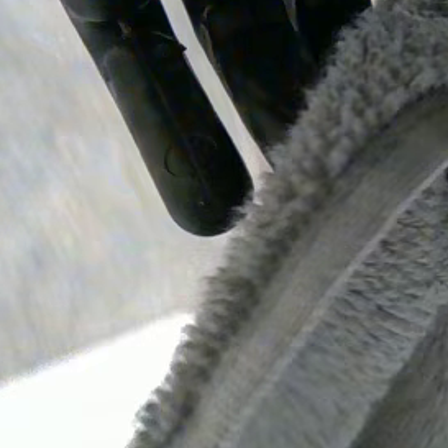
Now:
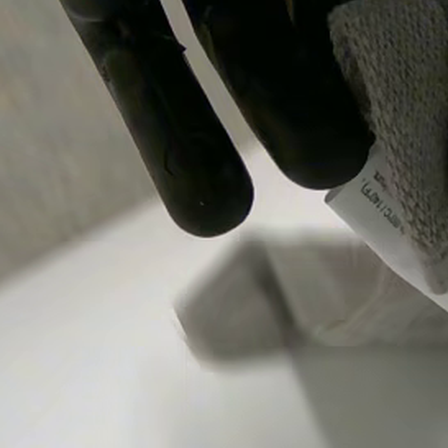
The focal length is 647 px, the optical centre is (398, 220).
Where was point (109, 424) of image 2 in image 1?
out of view
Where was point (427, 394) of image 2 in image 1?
out of view
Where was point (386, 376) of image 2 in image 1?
out of view
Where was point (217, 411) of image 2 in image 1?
out of view
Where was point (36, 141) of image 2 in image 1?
out of view
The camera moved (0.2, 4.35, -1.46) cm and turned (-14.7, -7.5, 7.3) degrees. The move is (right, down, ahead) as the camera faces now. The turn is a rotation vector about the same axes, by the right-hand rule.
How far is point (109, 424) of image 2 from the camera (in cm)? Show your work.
Same point in image 1: out of view, so can't triangulate
Depth ≈ 32.7 cm
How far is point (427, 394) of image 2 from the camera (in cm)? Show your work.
Same point in image 1: out of view, so can't triangulate
Depth ≈ 26.9 cm
